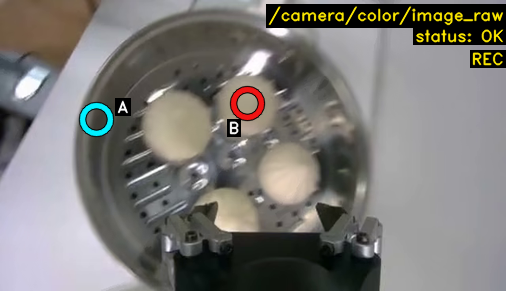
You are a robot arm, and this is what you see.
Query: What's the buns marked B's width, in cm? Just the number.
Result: 7.4
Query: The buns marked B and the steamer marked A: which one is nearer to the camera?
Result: steamer
